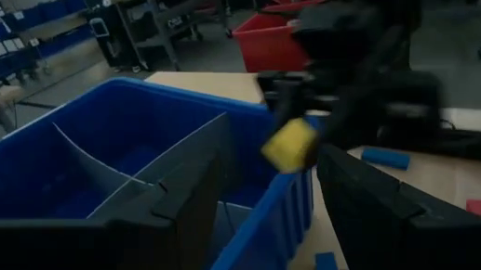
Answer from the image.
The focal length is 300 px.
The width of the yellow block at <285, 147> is 3.1 cm.
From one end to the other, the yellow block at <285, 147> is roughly 4.6 cm.
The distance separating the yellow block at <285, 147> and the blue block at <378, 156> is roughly 45.9 cm.
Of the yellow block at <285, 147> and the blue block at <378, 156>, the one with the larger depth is the blue block.
